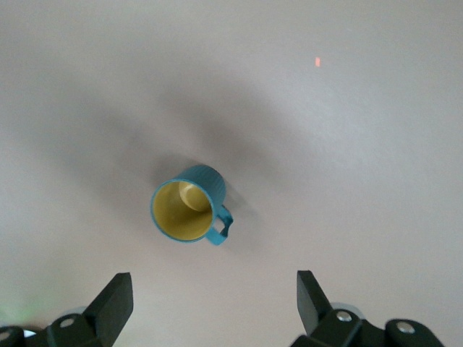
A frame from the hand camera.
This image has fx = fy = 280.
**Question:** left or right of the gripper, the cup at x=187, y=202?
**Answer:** My answer: left.

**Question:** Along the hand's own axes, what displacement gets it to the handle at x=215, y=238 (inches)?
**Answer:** Move 0.4 inches left, 1.6 inches down and 7.3 inches forward.

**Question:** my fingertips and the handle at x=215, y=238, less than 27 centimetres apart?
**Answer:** Yes.

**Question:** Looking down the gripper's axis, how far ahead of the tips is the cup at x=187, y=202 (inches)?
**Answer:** 10.4 inches forward.

